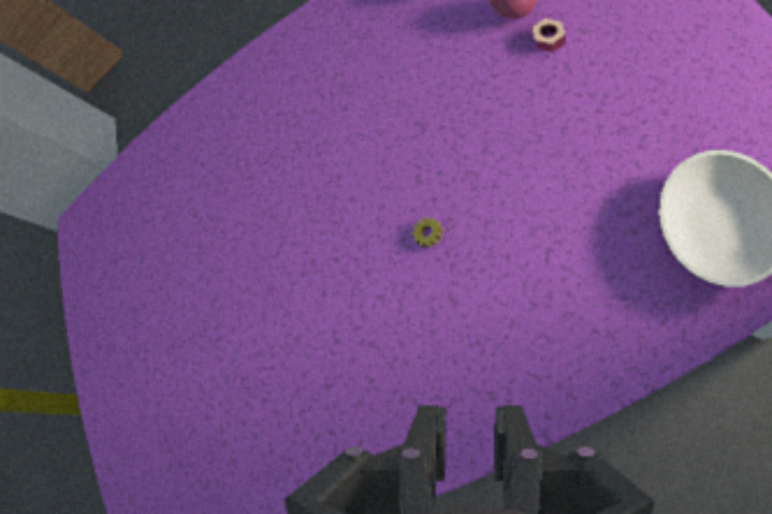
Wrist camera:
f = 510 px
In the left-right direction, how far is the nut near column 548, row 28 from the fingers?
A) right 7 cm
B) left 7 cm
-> A
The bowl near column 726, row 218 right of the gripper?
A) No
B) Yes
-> B
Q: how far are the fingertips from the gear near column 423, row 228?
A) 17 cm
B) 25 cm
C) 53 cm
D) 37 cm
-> B
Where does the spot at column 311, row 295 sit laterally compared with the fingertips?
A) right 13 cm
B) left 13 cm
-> B
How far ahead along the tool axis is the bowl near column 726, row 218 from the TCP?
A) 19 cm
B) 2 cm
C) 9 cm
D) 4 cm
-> A
